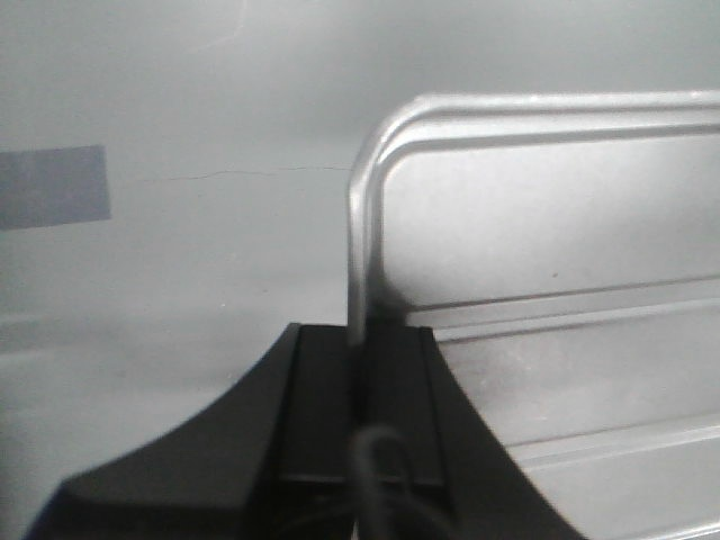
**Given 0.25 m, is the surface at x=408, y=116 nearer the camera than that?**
yes

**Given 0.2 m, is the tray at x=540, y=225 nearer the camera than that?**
yes

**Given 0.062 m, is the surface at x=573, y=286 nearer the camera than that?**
no

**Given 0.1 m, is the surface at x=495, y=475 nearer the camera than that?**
yes

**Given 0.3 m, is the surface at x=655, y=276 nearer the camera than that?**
yes

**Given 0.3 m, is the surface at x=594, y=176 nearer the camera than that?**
yes

